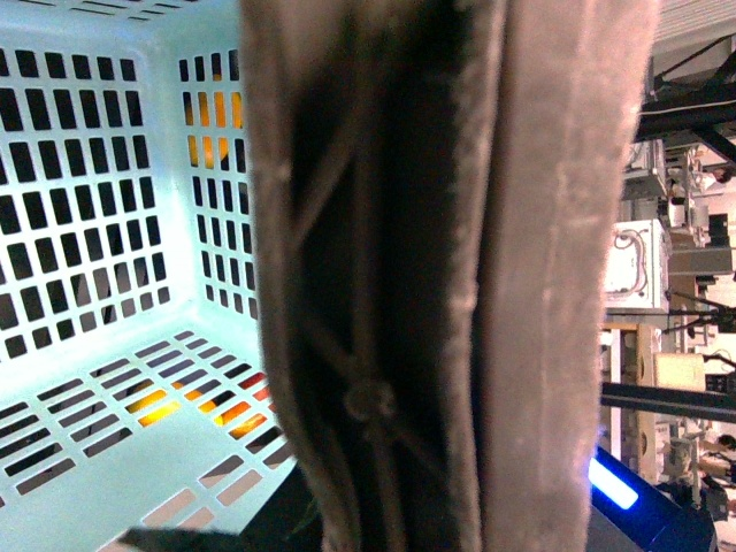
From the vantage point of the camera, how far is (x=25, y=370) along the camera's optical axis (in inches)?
10.73

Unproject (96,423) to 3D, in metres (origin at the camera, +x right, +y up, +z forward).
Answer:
(-0.159, -0.083, 0.266)

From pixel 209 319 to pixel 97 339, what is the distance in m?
0.074

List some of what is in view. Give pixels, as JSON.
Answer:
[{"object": "blue light", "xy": [610, 483]}]

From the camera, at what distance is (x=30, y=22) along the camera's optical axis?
23.2 centimetres

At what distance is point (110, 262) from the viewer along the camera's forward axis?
0.298 meters

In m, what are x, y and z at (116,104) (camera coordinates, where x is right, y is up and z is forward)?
(-0.153, 0.109, 0.278)

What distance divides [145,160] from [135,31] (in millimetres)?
76

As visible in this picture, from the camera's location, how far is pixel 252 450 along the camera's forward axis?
250 mm

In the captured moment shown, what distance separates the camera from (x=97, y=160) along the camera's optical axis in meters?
0.280

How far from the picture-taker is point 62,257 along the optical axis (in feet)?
0.907

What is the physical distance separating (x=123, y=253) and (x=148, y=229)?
2.3cm

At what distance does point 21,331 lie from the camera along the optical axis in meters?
0.268

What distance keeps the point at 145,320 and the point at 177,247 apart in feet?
0.184

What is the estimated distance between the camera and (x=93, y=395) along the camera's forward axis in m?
0.293
